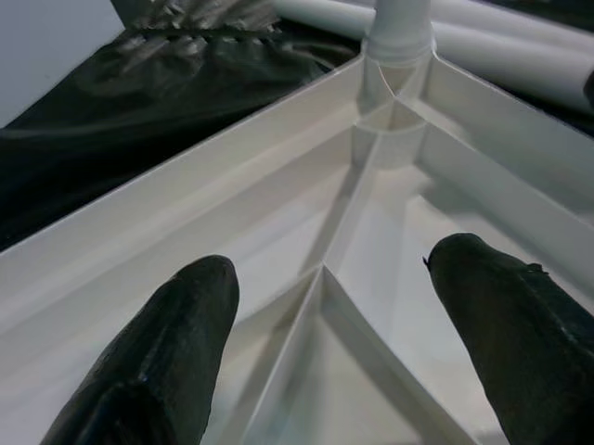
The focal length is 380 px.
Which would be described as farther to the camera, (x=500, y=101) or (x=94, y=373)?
(x=500, y=101)

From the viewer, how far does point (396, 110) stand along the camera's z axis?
23.8 centimetres

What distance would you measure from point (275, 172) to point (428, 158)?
9.3cm

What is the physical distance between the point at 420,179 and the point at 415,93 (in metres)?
0.062

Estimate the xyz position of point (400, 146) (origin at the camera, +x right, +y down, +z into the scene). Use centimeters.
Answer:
(6.0, -4.4, 22.6)

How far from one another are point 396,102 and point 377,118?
0.59 inches

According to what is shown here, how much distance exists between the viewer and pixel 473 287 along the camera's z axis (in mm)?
84

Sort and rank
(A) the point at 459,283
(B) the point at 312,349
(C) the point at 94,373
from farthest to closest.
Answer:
(B) the point at 312,349 > (A) the point at 459,283 > (C) the point at 94,373

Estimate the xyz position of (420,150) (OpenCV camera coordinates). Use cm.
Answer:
(7.4, -4.3, 23.0)

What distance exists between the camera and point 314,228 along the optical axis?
216 millimetres

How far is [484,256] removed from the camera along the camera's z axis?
8.3 centimetres

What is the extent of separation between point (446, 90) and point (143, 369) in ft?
0.780

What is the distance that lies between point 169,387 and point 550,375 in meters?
0.061

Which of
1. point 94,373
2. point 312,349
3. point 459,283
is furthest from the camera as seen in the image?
point 312,349

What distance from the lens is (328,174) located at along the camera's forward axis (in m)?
0.235

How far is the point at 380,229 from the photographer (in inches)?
8.34

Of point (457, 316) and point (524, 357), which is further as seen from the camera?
point (457, 316)

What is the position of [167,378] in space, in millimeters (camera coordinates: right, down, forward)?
(-21, 25, 60)

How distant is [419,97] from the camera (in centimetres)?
25.0

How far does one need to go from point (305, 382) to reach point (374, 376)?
0.030 metres

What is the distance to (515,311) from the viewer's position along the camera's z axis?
69 millimetres

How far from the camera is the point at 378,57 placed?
23.1 cm
